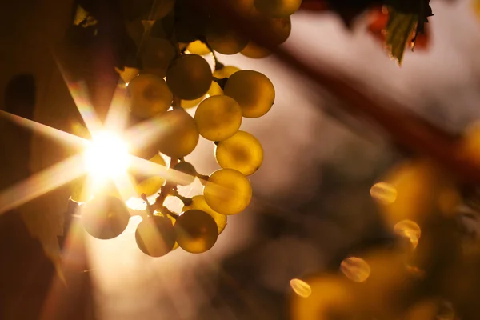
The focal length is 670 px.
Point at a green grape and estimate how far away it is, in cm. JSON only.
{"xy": [251, 92], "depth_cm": 21.0}
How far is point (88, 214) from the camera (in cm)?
18.7
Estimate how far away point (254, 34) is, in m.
0.119
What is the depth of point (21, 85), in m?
0.171
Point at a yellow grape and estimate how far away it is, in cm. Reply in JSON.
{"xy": [178, 134], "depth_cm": 19.7}
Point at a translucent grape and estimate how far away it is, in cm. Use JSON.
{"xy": [227, 191], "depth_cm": 20.5}
